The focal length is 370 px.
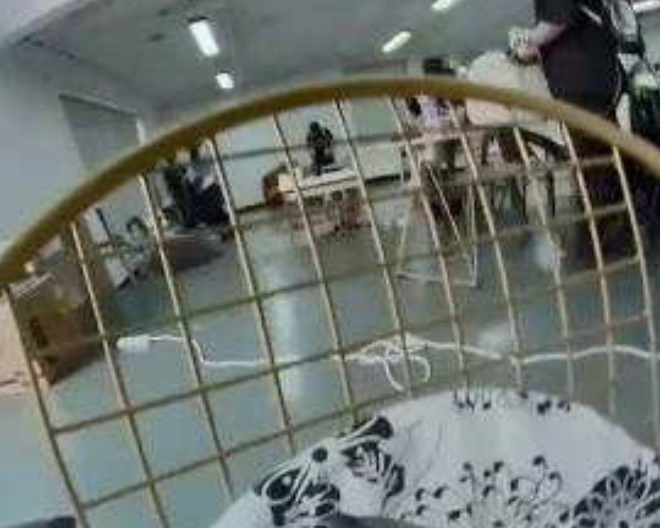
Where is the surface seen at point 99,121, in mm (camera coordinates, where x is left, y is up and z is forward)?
(3129, 2228, 4588)

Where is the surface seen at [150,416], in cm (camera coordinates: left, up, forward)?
(57.9, -50.2, 104.3)

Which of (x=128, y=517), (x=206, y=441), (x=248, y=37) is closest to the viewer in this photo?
(x=128, y=517)

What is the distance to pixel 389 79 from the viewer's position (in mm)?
228

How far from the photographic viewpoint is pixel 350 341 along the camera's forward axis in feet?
4.63

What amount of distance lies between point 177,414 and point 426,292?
4.029ft

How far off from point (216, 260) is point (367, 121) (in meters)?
4.91

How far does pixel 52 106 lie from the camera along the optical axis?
3048mm

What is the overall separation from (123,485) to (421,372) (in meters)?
0.94

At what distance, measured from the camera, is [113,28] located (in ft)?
10.91

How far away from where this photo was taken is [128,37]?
3722 mm

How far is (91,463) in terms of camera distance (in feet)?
2.71

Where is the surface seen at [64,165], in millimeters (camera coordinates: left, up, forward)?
(2540, 1128, 3086)

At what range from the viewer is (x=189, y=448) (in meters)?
0.89

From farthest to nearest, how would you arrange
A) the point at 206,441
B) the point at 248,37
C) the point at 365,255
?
the point at 248,37
the point at 365,255
the point at 206,441

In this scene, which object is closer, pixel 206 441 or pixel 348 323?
pixel 206 441

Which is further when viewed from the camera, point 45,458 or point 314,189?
point 314,189

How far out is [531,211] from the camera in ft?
9.90

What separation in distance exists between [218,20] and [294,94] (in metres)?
5.06

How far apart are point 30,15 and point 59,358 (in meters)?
2.71

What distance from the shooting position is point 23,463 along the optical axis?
0.81m

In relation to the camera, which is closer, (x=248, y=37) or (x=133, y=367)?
(x=133, y=367)

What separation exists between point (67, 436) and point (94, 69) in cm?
517.1
